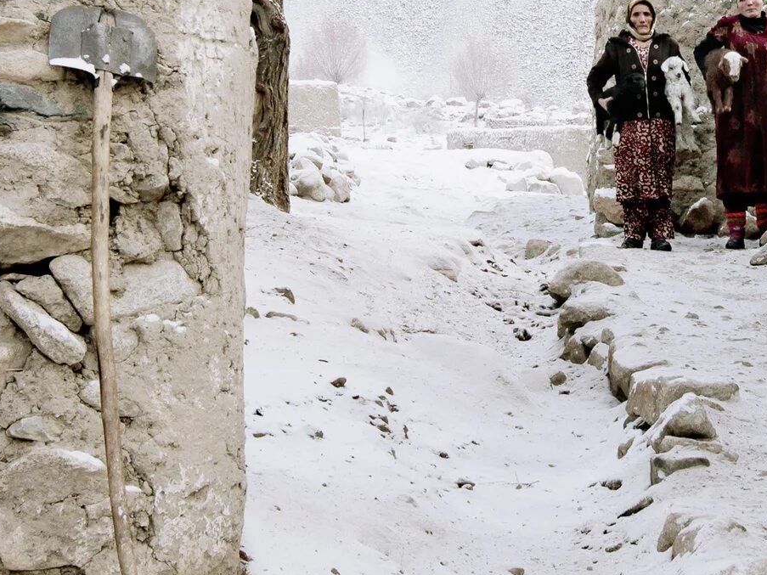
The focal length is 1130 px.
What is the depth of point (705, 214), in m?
7.90
